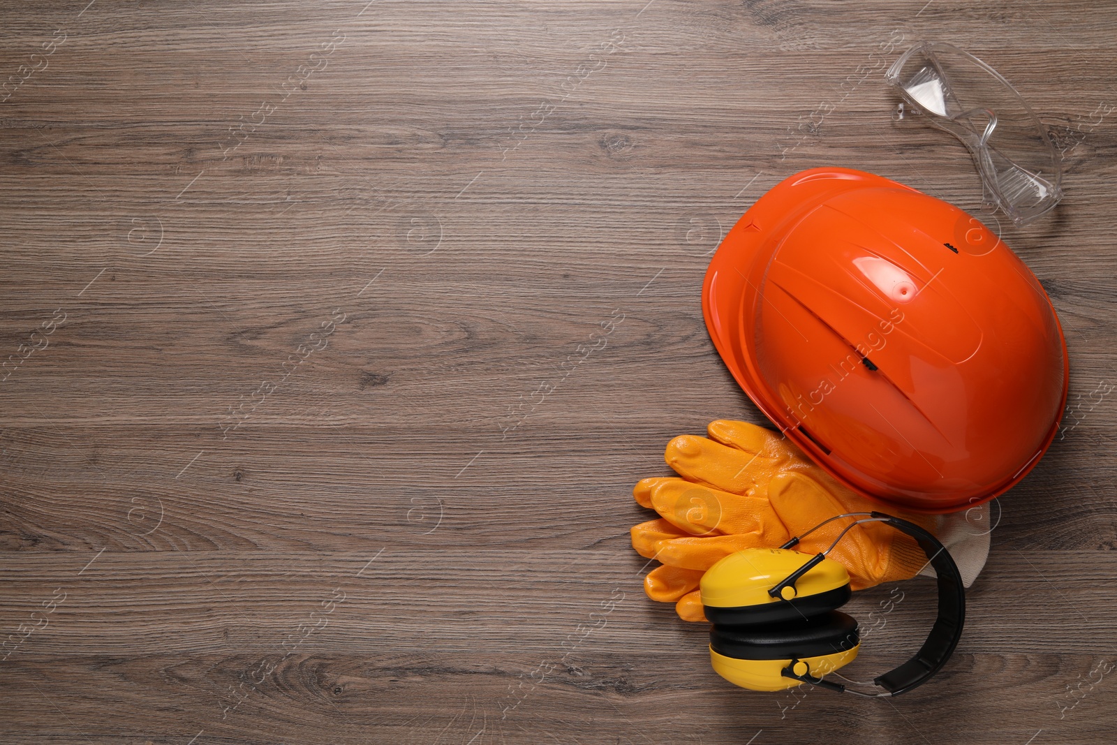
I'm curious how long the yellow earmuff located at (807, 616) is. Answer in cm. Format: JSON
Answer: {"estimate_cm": 17.4}
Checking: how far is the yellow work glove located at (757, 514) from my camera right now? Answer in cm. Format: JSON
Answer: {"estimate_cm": 55.8}
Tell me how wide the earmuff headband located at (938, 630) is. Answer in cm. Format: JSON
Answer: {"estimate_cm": 13.3}
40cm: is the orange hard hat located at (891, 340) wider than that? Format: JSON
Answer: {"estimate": false}
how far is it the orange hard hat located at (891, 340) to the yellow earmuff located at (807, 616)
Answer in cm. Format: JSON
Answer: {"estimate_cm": 19.1}
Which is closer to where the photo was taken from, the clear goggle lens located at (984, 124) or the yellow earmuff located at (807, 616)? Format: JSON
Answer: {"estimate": "yellow earmuff"}
